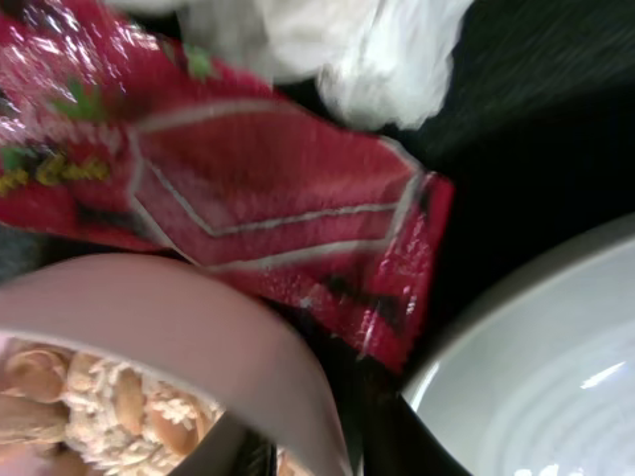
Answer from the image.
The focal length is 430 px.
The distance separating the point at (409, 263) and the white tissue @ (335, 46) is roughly 0.046 m.
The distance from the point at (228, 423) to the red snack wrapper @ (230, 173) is 0.052 m.
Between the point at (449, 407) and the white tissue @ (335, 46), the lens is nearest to the white tissue @ (335, 46).
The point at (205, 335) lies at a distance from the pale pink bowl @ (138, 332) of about 0.012 m.
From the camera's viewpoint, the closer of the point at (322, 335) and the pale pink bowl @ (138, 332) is the pale pink bowl @ (138, 332).
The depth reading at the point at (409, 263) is 0.094 m.
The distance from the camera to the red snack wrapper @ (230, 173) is 0.095 m.
